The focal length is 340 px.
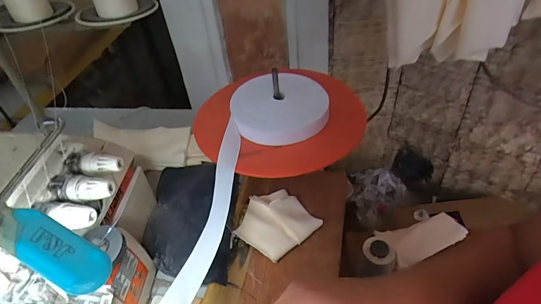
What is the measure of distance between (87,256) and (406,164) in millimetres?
1092

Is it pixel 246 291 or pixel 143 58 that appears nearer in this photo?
pixel 246 291

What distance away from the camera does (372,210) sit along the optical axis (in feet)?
3.818

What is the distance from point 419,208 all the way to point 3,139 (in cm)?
99.7

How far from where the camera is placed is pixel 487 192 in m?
0.992

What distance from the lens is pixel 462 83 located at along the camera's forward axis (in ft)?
2.872

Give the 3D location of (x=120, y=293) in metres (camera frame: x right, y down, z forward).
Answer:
(-0.152, 0.143, 0.344)

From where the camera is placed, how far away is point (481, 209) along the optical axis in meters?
0.946

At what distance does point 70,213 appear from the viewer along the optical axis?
27.4 centimetres

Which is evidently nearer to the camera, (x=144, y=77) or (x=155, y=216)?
(x=155, y=216)

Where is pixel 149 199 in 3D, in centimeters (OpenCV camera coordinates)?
(-16.1, 6.3, 45.0)

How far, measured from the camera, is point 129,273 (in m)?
0.360

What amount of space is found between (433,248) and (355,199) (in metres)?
0.464

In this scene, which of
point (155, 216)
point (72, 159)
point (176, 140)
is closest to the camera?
point (72, 159)

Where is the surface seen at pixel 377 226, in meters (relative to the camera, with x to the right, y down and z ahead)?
(0.336, 0.234, 1.063)

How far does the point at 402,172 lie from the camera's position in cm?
115.0

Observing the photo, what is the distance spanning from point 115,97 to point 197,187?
28.59 inches

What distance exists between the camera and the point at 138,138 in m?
0.553

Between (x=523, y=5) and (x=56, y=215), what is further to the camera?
(x=523, y=5)

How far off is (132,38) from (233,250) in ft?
4.088

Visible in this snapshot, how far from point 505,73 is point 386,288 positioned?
0.726 metres

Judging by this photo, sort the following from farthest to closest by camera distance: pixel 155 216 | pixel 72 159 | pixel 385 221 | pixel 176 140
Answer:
pixel 385 221, pixel 176 140, pixel 155 216, pixel 72 159

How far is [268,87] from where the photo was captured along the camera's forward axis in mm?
503
